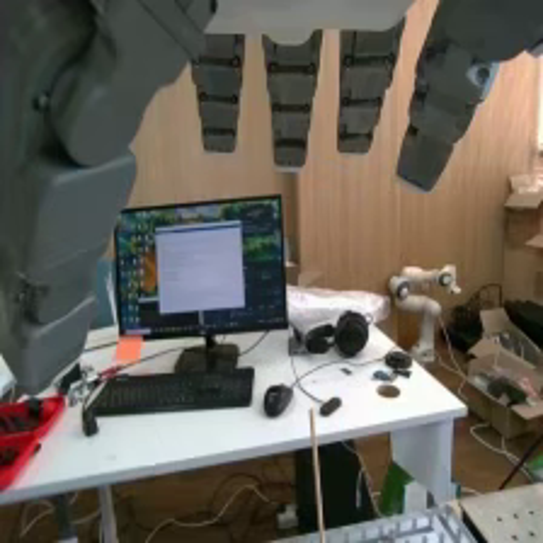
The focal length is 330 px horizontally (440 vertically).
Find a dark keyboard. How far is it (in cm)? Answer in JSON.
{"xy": [122, 393], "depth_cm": 92.8}
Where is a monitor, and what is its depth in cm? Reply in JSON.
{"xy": [207, 270], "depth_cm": 105.1}
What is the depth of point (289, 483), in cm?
168.4
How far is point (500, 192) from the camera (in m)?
2.984
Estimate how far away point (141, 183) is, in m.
2.562
